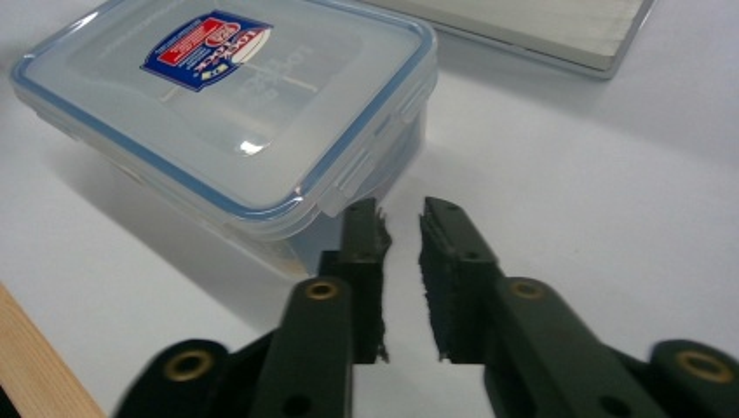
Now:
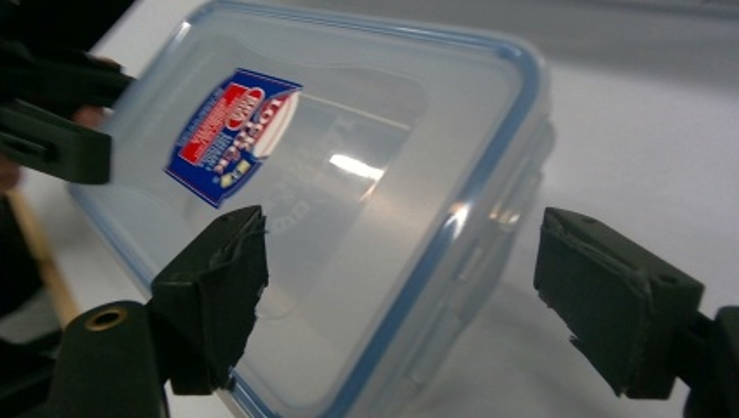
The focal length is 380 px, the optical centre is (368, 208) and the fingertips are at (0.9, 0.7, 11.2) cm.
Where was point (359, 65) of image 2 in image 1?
[318, 22]
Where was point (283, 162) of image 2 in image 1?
[256, 67]
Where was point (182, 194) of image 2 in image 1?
[158, 85]
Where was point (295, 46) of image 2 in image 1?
[267, 3]
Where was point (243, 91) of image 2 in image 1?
[221, 23]
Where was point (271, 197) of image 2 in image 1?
[246, 86]
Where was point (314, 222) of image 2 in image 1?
[281, 100]
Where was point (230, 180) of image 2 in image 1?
[210, 75]
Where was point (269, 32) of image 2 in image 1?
out of view
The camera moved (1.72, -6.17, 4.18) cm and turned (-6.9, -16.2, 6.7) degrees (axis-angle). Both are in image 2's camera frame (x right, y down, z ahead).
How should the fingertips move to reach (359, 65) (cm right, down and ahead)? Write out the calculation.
Same point in image 1: (318, 22)
Lens distortion: small
With the camera's turn undone = (318, 22) rotated by (6.9, 16.2, -6.7) degrees = (401, -36)
Shift in y = -36 − 65 = -101 px
Pixels from centre = -36 − 208 = -244 px
Depth = (focal length × move down − pixels from centre × move ahead) / shift = (380 × (-6.17) − (-244) × 4.18) / (-101) = (-2344.6 − (-1019.92)) / (-101) = -1324.68 / (-101) = 13.1 cm
Right of the camera = (x − centre x) × depth / focal length = (359 − 368) × 13.1 / 380 = -0.3 cm
Down from the camera = (y − centre y) × depth / focal length = (65 − 208) × 13.1 / 380 = -4.9 cm
From the fingertips = (right, down, depth) − fingertips = (-0.3, -4.9, 13.1) − (0.9, 0.7, 11.2) = (-1.2, -5.6, 1.9) cm
If I closed now, would that point be between the fingertips? no
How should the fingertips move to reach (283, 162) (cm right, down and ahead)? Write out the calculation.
Same point in image 1: (256, 67)
Lens distortion: small
With the camera's turn undone = (256, 67) rotated by (6.9, 16.2, -6.7) degrees = (345, 29)
Shift in y = 29 − 162 = -133 px
Pixels from centre = 29 − 208 = -179 px
Depth = (focal length × move down − pixels from centre × move ahead) / shift = (380 × (-6.17) − (-179) × 4.18) / (-133) = (-2344.6 − (-748.22)) / (-133) = -1596.38 / (-133) = 12.0 cm
Right of the camera = (x − centre x) × depth / focal length = (283 − 368) × 12.0 / 380 = -2.7 cm
Down from the camera = (y − centre y) × depth / focal length = (162 − 208) × 12.0 / 380 = -1.5 cm
From the fingertips = (right, down, depth) − fingertips = (-2.7, -1.5, 12.0) − (0.9, 0.7, 11.2) = (-3.6, -2.2, 0.8) cm
If I closed now, would that point be between the fingertips? maybe
